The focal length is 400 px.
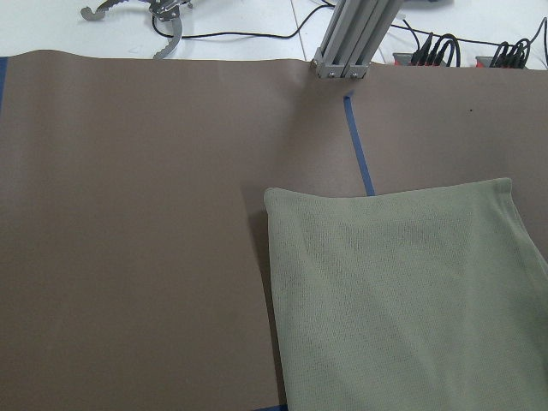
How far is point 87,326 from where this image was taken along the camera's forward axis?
34.6cm

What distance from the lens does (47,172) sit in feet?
1.31

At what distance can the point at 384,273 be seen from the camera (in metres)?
0.42

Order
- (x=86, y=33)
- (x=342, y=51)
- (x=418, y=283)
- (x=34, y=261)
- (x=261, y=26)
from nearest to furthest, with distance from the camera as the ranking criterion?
(x=34, y=261) < (x=418, y=283) < (x=342, y=51) < (x=86, y=33) < (x=261, y=26)

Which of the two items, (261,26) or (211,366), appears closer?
(211,366)

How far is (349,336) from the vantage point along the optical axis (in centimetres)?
38.4

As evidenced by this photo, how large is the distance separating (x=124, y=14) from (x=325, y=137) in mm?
410

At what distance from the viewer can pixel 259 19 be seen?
70.0 cm

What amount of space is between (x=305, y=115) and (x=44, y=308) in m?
0.34

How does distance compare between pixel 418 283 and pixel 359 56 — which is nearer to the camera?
pixel 418 283

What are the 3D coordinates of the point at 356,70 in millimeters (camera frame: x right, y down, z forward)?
(107, -179, 518)

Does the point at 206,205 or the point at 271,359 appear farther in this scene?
the point at 206,205

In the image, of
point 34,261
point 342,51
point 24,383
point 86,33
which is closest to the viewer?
point 24,383

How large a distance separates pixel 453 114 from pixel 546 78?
21.0 cm

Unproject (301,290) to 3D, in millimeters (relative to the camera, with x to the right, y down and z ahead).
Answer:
(27, 82, 392)

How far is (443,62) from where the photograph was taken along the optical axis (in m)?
0.66

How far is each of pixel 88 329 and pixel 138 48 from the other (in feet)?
1.47

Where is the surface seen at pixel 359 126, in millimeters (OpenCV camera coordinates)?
(107, -103, 503)

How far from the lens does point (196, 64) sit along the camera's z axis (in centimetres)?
49.3

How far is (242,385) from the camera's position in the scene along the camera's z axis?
35.1cm

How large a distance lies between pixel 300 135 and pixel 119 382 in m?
0.32

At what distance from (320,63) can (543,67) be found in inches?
22.35

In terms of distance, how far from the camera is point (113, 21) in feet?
2.06
